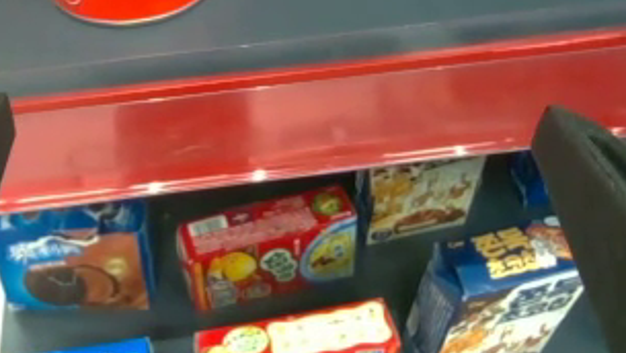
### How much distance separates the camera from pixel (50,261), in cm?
It's 49.7 centimeters away.

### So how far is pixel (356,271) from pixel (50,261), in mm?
It's about 256 millimeters.

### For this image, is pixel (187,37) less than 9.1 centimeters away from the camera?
no

